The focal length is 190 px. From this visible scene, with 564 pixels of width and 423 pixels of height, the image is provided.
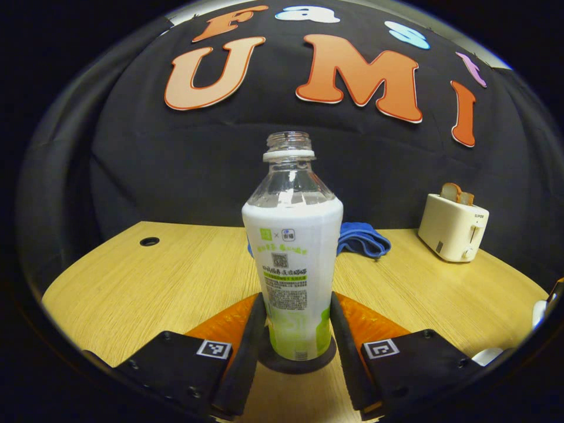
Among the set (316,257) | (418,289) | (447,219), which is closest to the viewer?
(316,257)

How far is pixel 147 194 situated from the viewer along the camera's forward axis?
481 millimetres

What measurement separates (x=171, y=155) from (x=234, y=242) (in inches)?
12.67

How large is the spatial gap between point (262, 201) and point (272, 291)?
0.200ft

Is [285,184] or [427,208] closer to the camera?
[285,184]

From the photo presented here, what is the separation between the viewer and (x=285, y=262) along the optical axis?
0.092 m

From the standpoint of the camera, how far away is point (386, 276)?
29.9 cm

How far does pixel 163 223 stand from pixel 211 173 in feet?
0.856

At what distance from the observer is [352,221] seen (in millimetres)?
502

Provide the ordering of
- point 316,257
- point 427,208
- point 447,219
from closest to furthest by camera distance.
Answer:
point 316,257
point 447,219
point 427,208

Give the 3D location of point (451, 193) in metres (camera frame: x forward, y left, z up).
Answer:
(0.361, -0.467, 0.060)

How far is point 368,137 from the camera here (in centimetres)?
39.9

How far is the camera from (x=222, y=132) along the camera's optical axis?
411 millimetres

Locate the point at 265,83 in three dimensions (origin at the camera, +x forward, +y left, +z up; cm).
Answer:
(35.9, 4.7, 35.8)

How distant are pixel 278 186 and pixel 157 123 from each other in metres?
0.548

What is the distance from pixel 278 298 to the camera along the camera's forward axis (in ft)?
0.338

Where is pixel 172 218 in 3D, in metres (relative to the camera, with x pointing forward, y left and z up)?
(0.516, 0.343, -0.022)

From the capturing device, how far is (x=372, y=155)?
1.375 ft

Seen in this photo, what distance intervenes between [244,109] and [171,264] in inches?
16.79

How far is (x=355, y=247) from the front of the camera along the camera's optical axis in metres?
0.395

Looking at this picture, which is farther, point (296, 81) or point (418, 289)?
point (296, 81)

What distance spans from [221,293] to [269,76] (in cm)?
53.8

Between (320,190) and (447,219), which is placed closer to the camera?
(320,190)
